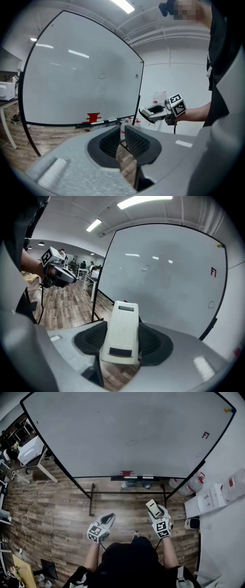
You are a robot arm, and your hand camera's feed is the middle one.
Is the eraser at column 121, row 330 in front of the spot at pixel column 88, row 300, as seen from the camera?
Yes.
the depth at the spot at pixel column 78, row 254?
338.9 centimetres.
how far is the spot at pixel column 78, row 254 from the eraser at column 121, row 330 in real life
571.6 centimetres.
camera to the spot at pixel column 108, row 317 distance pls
162.6 centimetres.
